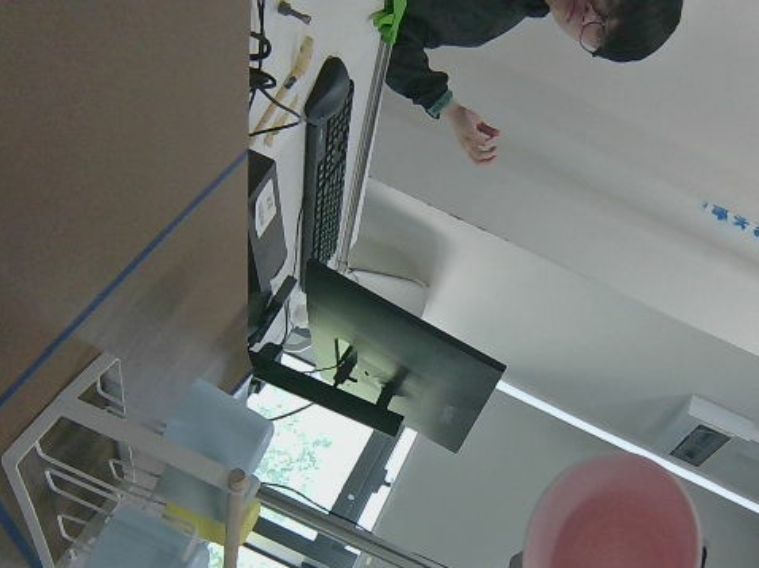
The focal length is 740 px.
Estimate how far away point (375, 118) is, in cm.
147.5
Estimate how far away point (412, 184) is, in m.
2.423
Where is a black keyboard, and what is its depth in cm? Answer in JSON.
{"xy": [329, 102], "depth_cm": 114.8}
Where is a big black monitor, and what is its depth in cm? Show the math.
Pixel: (380, 353)
Opposite edges: (308, 313), (480, 409)
Span in the image = sqrt((480 - 308)**2 + (409 - 313)**2) = 197 px
Physical span ~ 31.3 cm
Depth = focal length * physical span / span in the image = 740 * 31.3 / 197 = 117.6 cm
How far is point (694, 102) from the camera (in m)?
2.553
